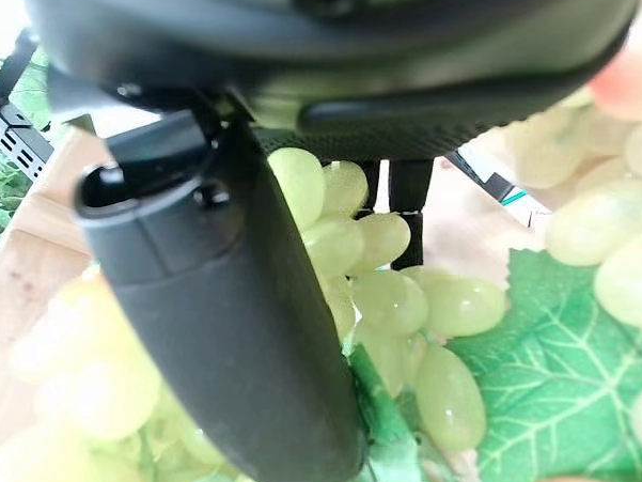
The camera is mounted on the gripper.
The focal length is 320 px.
Distance of the spot at column 507, row 469 from the lens? Use a full sentence.

The distance from the camera to the spot at column 507, row 469 is 89 mm.

Distance of the spot at column 151, row 421 from the lens? Use a full sentence.

The distance from the camera to the spot at column 151, row 421 is 86 mm.

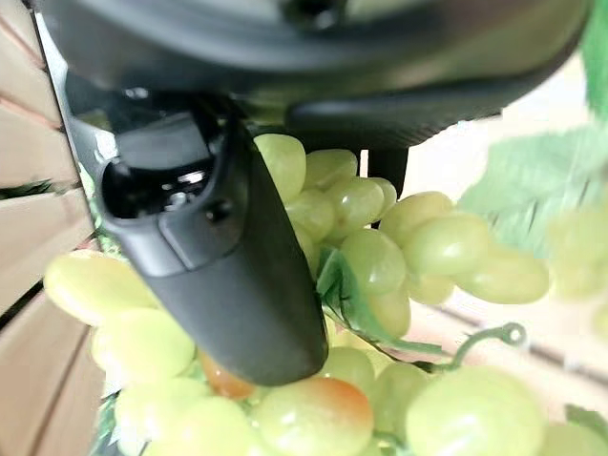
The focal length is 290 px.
Distance of the spot at column 581, row 51 from the lens? Use a full sentence.

The distance from the camera to the spot at column 581, row 51 is 137 mm.

Distance of the spot at column 502, row 425 from the lens? Use a full sentence.

The distance from the camera to the spot at column 502, row 425 is 70 mm.

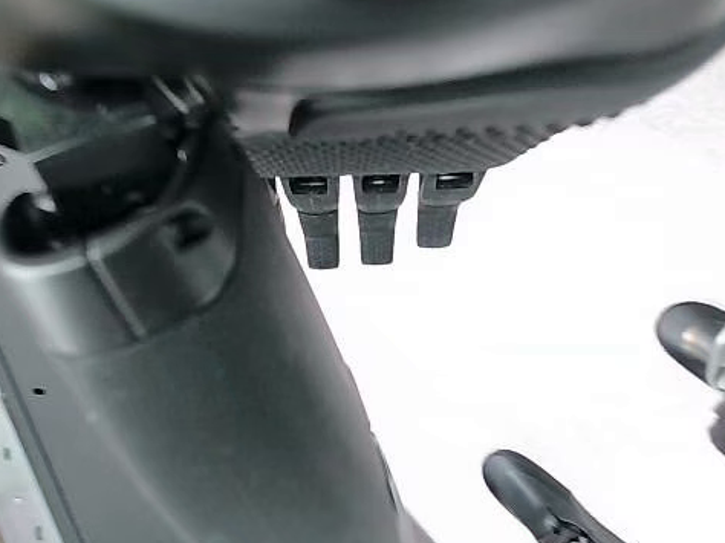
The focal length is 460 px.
Distance of the spot at column 211, row 534 from the lens? Use a full sentence.

The distance from the camera to the spot at column 211, row 534 is 64 mm.

Distance of the spot at column 300, row 432 from the lens? Use a full sentence.

The distance from the camera to the spot at column 300, row 432 is 66 mm.

